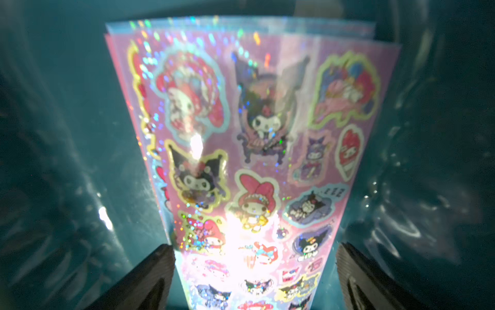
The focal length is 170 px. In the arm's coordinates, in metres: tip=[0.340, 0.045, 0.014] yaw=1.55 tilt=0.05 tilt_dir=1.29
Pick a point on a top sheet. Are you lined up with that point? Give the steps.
Top sheet: at (254, 134)
Going straight down, the gripper lands at: (253, 252)
Gap right in the picture ≈ 0.001 m
Gap up in the picture ≈ 0.066 m
Picture right, in the arm's axes = (cos(yaw), sin(yaw)) = (cos(1.55), sin(1.55)) = (0.021, 1.000)
Picture up, in the arm's axes = (-sin(yaw), cos(yaw)) = (-1.000, 0.021)
Move = gap right × picture right + gap up × picture up = 0.001 × (0.021, 1.000) + 0.066 × (-1.000, 0.021) = (-0.066, 0.002) m
Goal = tip + move = (0.340, 0.045) + (-0.066, 0.002) = (0.274, 0.047) m
Distance to move = √((-0.066)² + 0.002²) = 0.066 m
Lined up (within 0.02 m)? 0.066 ≥ 0.02, so no
